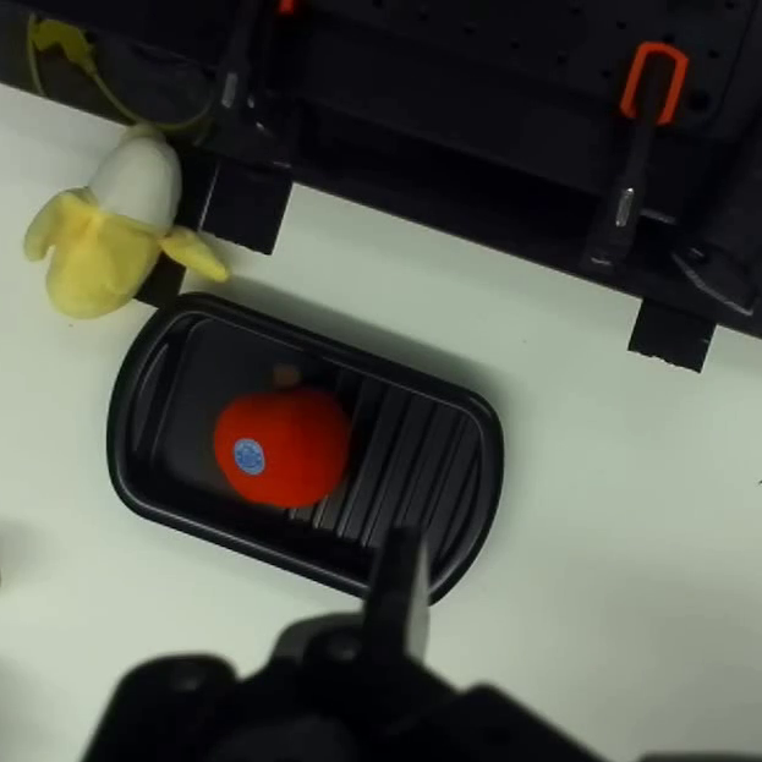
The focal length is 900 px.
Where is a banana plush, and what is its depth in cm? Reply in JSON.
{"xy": [105, 228], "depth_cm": 54.4}
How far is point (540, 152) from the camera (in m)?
0.49
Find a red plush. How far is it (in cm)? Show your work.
Location: (279, 438)
Edge pixels: (217, 460), (347, 440)
Size in pixels = √((347 − 217)² + (460 − 440)²) = 132 px
Actual size ≈ 7.8 cm
Depth = focal length × actual size ÷ size in pixels = 900 × 7.8 ÷ 132 = 53.2 cm
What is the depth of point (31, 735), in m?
0.64
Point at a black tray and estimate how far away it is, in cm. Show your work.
Location: (426, 454)
Edge pixels: (116, 383), (490, 522)
Size in pixels = √((490 − 116)² + (522 − 383)²) = 399 px
Actual size ≈ 25.6 cm
Depth = focal length × actual size ÷ size in pixels = 900 × 25.6 ÷ 399 = 57.7 cm
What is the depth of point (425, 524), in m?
0.59
